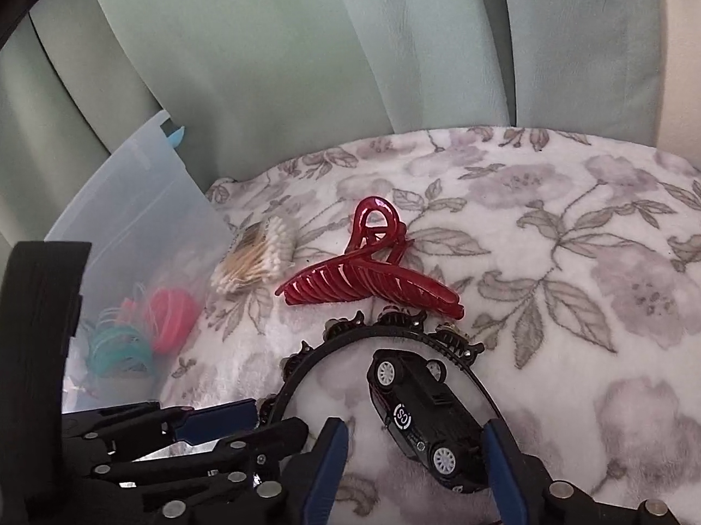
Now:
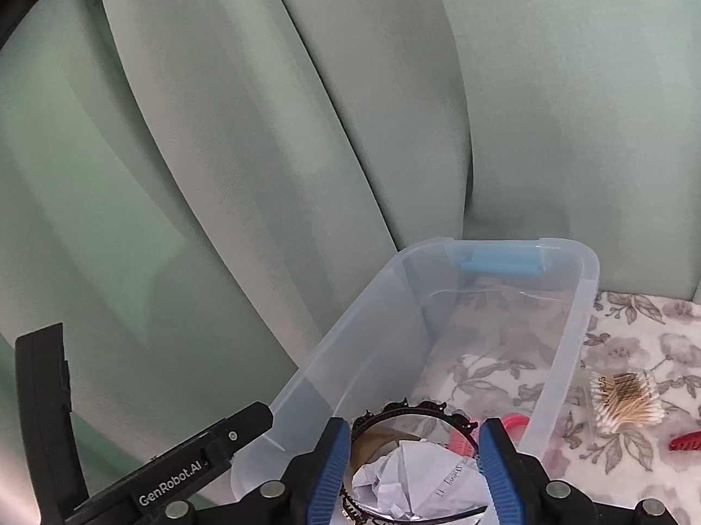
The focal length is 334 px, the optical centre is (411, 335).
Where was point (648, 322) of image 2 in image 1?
[338, 171]
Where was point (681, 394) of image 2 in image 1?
[337, 236]
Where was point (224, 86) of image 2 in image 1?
out of view
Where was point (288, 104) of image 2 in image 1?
out of view
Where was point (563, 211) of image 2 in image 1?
[212, 89]
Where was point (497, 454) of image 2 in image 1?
on the gripper
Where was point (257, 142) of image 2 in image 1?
out of view
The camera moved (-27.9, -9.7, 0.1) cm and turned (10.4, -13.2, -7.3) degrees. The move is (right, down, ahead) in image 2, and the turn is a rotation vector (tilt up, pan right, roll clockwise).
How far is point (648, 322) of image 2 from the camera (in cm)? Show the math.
Same point in image 1: (338, 171)
Lens distortion: too large to triangulate
Estimated depth ≈ 34.1 cm
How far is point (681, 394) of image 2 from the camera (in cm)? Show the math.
Same point in image 1: (337, 236)
Lens distortion: too large to triangulate
Estimated depth ≈ 26.5 cm
